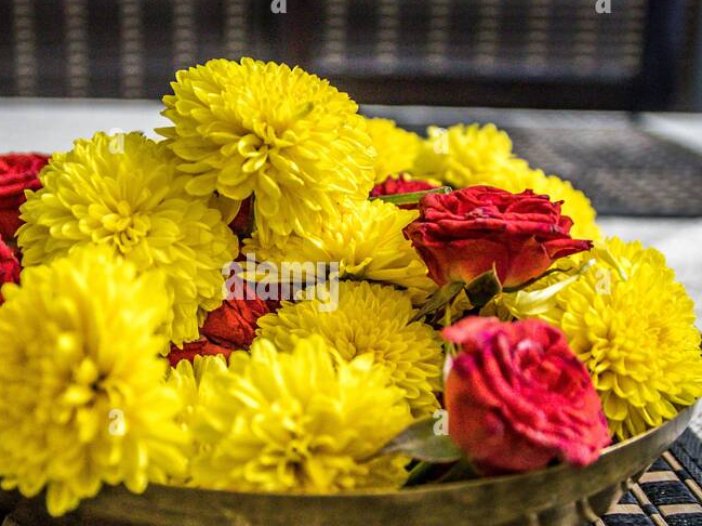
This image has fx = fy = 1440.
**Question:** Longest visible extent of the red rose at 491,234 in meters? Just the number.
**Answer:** 0.053

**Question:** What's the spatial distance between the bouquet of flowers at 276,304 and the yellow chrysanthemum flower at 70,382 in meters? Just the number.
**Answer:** 0.095

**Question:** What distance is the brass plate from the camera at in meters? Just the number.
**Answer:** 0.368

